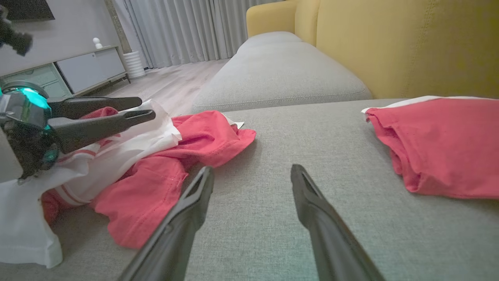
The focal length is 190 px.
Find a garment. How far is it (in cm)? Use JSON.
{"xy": [203, 136], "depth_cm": 23.5}
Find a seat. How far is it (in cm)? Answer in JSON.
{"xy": [333, 143], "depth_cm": 24.8}
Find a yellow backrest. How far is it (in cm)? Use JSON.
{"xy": [409, 47], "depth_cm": 43.1}
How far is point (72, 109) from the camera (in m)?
0.19
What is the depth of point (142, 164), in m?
0.19
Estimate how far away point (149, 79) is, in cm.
277.6
